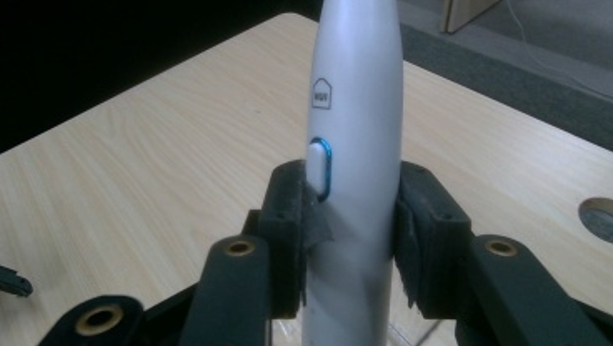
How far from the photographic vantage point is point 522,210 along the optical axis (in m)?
0.325

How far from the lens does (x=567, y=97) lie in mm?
1265

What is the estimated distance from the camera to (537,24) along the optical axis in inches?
61.64

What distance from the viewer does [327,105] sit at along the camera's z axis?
0.085 metres

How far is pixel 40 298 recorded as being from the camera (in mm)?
326

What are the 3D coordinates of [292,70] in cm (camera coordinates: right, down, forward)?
(-2.0, -14.4, 50.6)

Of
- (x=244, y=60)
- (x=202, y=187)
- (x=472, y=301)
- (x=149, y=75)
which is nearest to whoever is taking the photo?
(x=472, y=301)

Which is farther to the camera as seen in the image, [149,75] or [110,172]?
[149,75]

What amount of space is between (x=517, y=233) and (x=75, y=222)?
0.426 meters

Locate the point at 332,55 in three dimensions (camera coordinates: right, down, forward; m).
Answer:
(0.006, -0.027, 0.084)

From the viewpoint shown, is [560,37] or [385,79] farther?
[560,37]

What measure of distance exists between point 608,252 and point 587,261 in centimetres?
2.2

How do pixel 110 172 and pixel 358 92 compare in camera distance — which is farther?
pixel 110 172

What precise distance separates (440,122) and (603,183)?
0.535 feet

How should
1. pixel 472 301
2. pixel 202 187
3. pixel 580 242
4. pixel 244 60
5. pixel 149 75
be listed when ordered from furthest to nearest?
pixel 149 75 > pixel 244 60 > pixel 202 187 > pixel 580 242 > pixel 472 301

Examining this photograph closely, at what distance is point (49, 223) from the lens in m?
0.379

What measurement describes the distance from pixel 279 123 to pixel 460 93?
0.224m

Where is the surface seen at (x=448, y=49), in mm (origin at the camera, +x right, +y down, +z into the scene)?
(612, -533, 1526)

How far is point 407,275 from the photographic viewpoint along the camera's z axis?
0.270 feet

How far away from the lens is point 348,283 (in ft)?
0.294

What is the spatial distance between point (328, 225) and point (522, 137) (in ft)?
1.232

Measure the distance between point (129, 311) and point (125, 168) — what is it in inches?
15.81

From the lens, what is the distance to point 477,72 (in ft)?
4.623
